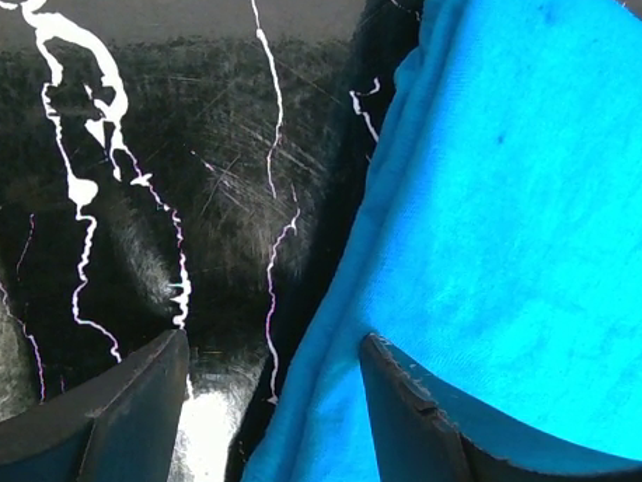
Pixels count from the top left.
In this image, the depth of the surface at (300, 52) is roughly 0.15m.
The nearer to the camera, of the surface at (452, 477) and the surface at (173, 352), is the surface at (452, 477).
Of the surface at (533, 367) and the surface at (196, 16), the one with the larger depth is the surface at (533, 367).
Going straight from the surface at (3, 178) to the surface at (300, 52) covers 0.08m.
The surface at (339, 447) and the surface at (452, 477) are 0.08m apart.
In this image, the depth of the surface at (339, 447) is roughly 0.15m.
